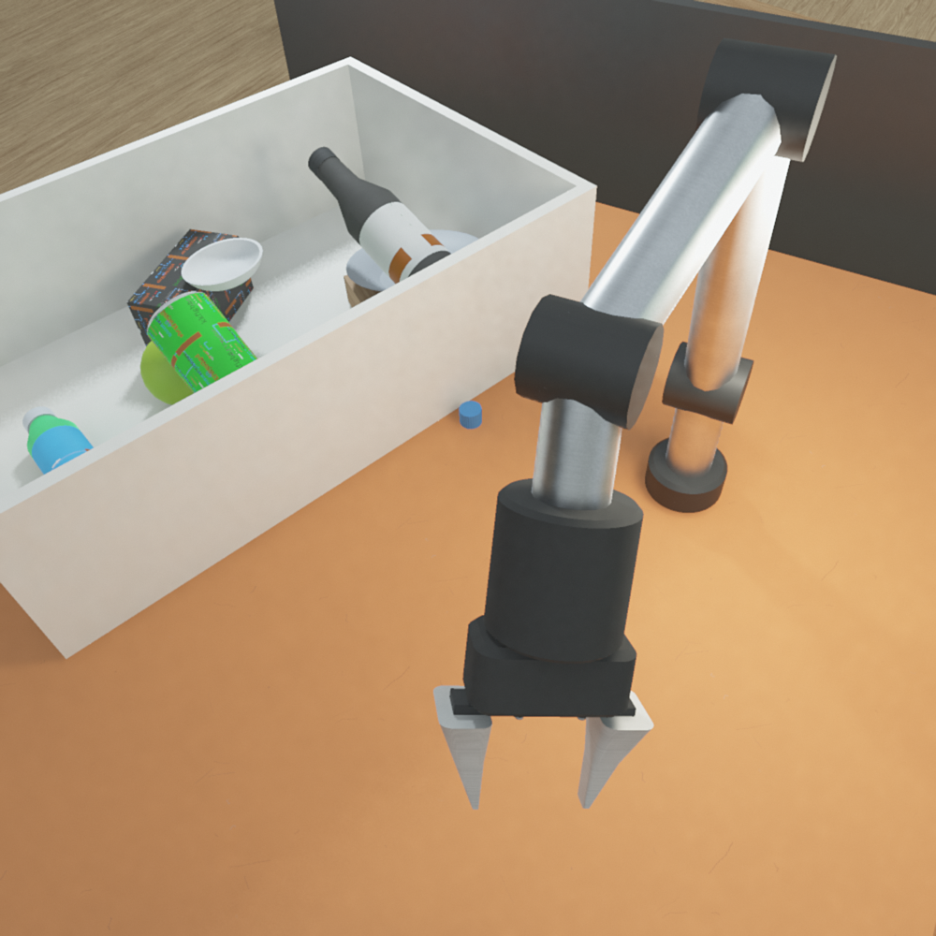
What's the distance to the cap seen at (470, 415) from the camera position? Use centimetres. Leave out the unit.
81.2

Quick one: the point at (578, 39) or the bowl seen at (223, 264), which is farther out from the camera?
point at (578, 39)

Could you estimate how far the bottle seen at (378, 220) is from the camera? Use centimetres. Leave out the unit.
80.5

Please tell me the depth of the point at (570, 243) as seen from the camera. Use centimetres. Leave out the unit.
81.1

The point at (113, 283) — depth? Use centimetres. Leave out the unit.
94.0

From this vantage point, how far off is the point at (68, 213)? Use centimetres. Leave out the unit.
86.3

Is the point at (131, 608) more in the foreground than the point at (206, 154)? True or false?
true

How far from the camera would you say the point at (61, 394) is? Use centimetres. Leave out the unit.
87.5

